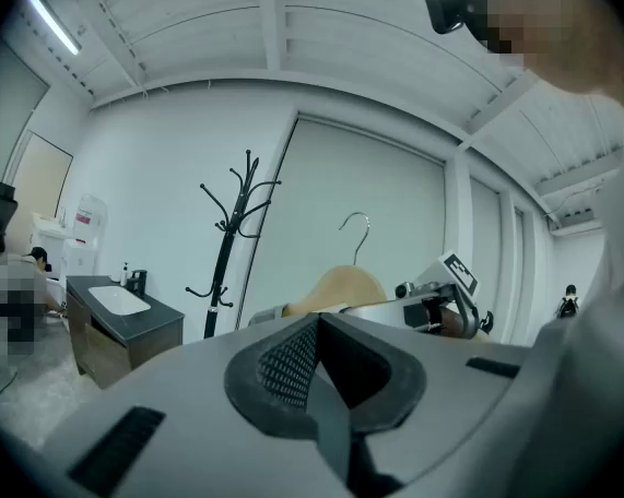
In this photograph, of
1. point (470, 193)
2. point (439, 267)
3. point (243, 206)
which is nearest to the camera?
point (439, 267)

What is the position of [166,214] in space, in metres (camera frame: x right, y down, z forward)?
(-1.081, -0.236, 0.986)

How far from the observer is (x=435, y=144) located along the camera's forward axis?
1178 mm

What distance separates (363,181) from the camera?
1249mm

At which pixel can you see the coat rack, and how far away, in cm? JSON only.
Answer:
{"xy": [225, 249], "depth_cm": 71.6}

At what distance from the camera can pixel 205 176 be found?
1.024 metres

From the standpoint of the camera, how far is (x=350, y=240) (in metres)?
1.214

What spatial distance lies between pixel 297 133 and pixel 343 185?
2.070ft

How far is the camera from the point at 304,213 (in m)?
1.211

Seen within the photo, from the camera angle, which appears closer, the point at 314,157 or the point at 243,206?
the point at 243,206

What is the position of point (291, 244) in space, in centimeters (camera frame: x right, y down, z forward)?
(-15.1, -3.5, 119.3)

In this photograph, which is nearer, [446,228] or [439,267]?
[439,267]

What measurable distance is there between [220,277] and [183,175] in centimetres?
94.5

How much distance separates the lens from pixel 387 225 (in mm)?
1235

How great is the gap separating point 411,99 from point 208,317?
209.5 cm

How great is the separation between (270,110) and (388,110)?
1.045 metres

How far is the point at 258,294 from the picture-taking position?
3.802 feet

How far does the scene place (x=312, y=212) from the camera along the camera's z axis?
3.985 feet
